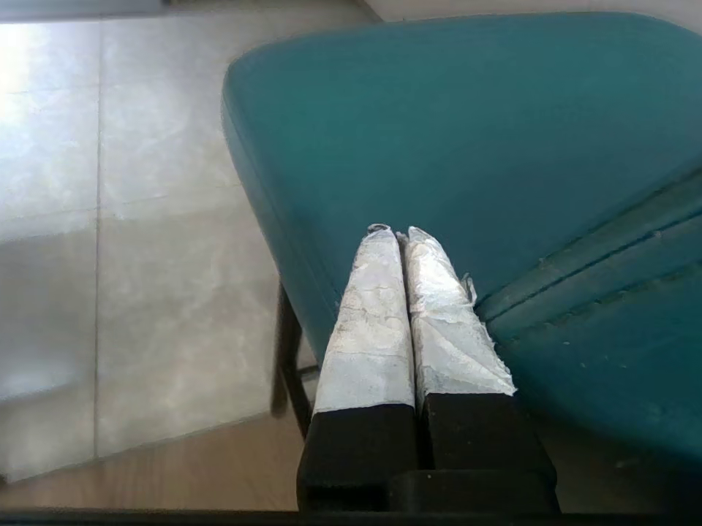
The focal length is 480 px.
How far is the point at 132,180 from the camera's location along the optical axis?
114.5cm

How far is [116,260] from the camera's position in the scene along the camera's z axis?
0.974 meters

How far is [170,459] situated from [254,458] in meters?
0.126

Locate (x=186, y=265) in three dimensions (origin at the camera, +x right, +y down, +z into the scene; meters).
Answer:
(-0.336, 0.006, 0.978)

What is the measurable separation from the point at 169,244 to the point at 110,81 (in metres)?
0.738

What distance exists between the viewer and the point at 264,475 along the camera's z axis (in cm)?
71.4

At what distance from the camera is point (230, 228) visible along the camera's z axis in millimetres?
1059

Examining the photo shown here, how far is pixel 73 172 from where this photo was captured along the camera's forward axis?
1.146 m

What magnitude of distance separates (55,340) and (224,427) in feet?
1.168

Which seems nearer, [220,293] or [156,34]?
[220,293]

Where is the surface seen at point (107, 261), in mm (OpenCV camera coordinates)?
(-493, -3, 972)

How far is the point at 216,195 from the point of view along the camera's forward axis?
1.130 metres

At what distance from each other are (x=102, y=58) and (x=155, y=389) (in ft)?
4.012

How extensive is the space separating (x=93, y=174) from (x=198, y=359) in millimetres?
600

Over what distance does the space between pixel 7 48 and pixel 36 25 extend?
170 mm

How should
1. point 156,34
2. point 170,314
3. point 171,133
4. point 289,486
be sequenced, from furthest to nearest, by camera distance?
point 156,34 > point 171,133 > point 170,314 > point 289,486

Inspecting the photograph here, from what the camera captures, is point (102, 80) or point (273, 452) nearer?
point (273, 452)

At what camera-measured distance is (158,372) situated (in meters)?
0.815

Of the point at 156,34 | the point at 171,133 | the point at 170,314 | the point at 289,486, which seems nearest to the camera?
the point at 289,486

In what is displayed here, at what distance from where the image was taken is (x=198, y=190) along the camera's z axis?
113.9cm

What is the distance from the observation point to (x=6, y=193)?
1082mm

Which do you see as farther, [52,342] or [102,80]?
[102,80]

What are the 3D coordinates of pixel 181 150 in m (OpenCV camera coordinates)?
(-0.434, -0.288, 1.234)
